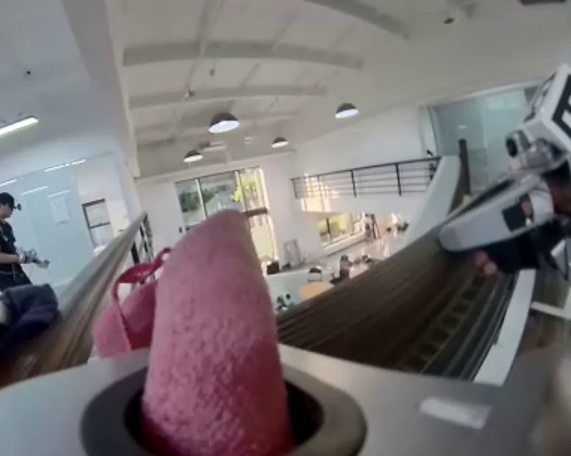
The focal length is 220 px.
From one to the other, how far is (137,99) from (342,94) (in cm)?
528.6

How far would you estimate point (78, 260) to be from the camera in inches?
114.83

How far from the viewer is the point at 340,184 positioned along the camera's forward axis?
7.343 meters

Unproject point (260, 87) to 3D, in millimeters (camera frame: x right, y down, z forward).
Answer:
(-447, -3497, 5091)

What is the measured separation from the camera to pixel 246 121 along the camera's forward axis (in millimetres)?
6747

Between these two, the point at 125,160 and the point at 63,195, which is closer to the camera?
the point at 63,195

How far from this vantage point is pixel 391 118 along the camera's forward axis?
17.905 feet

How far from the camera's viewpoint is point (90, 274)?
11.36 inches

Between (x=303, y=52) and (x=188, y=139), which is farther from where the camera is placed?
(x=188, y=139)

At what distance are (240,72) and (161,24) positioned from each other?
7.173 ft

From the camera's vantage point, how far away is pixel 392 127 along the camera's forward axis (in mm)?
5500

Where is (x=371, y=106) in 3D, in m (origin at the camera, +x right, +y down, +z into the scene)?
(2.338, -3.016, 5.505)

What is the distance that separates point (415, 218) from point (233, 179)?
6.179 meters

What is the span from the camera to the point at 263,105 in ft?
20.404

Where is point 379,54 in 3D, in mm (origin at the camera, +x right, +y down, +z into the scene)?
(2515, -4034, 4731)

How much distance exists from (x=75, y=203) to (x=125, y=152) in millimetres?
1466

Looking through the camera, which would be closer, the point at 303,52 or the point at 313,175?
the point at 303,52

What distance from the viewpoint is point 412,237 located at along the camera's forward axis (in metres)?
3.292

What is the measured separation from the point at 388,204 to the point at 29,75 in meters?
8.042

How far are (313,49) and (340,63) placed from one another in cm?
84.0

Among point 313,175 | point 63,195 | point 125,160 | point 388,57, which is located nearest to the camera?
point 63,195

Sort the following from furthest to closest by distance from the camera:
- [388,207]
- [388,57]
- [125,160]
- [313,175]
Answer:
1. [313,175]
2. [388,207]
3. [388,57]
4. [125,160]

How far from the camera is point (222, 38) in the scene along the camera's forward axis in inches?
118.29
